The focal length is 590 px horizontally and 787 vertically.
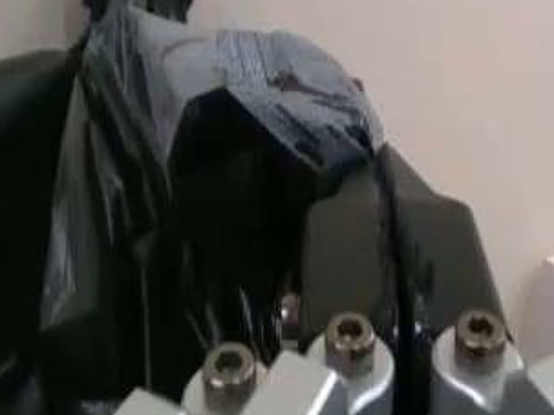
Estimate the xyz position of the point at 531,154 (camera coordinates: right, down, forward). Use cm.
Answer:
(30.9, -4.8, 69.6)

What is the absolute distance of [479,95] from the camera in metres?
0.624

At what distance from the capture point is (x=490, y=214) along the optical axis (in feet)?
2.225

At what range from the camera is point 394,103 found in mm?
562

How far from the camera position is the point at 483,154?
25.55 inches

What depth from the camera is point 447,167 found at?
62.3cm

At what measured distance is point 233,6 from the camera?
0.452 m

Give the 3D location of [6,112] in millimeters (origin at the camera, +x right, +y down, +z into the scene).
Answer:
(-152, -40, 345)

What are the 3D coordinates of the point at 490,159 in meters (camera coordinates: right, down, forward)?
(0.245, -0.041, 0.659)

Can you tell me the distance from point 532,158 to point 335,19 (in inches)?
13.13

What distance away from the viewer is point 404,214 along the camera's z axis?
11.4 centimetres

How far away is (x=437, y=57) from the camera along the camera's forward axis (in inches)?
22.82

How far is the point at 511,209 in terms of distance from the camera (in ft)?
2.286
